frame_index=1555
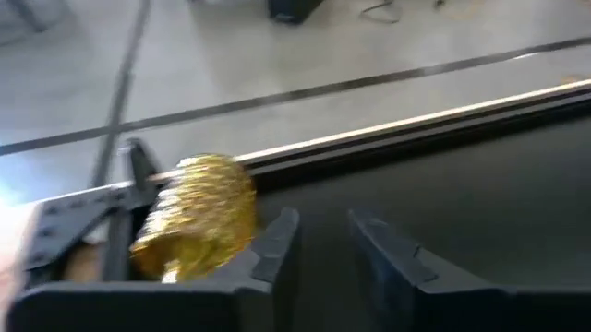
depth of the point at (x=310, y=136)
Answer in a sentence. Seen from the camera, the point at (x=310, y=136) lies at a depth of 1.39m.
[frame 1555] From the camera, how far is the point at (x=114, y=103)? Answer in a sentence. From where the picture was taken, the point at (x=114, y=103) is about 1.61m away.
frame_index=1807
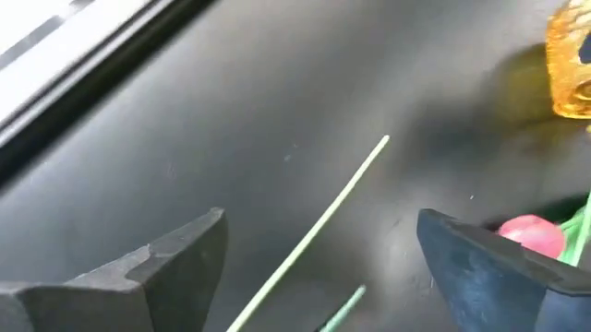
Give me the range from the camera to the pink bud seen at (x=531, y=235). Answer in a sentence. In this image, the depth of the pink bud seen at (x=531, y=235) is roughly 0.18m.
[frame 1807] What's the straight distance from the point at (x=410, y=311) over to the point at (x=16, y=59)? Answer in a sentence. The 3D distance between the point at (x=410, y=311) and the point at (x=16, y=59) comes to 0.36m.
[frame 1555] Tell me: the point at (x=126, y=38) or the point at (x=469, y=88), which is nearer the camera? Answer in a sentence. Of the point at (x=126, y=38) and the point at (x=469, y=88), the shallower in depth is the point at (x=469, y=88).
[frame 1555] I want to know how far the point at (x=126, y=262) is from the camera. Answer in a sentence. The camera sees the point at (x=126, y=262) at a depth of 0.22m.
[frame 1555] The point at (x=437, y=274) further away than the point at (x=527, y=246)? Nope
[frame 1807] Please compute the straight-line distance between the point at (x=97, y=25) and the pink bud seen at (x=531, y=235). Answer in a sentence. The segment joining the point at (x=97, y=25) and the pink bud seen at (x=531, y=235) has a length of 0.35m.
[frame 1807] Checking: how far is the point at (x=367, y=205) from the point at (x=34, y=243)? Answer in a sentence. The distance of the point at (x=367, y=205) from the point at (x=34, y=243) is about 0.24m.
